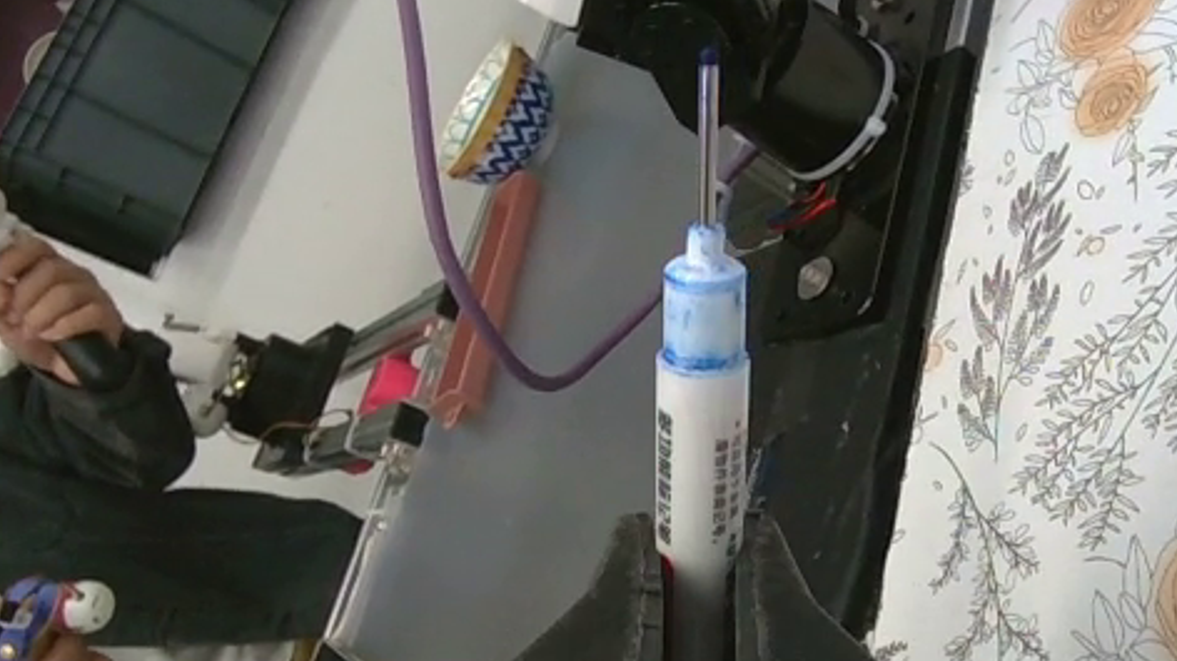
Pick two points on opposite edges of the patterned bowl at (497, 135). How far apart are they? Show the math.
Real span ≈ 10.3 cm
Edges: (471, 181), (535, 63)
Span in the image = √((535 - 471)² + (181 - 63)²) = 134 px
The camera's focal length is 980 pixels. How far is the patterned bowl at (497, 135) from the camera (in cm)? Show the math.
Distance = focal length × real span / span in the image = 980 × 10.3 / 134 = 75.3 cm
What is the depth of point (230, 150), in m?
2.101
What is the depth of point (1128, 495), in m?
0.262
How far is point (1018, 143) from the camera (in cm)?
35.0
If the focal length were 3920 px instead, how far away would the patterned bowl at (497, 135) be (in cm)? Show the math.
Distance = focal length × real span / span in the image = 3920 × 10.3 / 134 = 301.3 cm
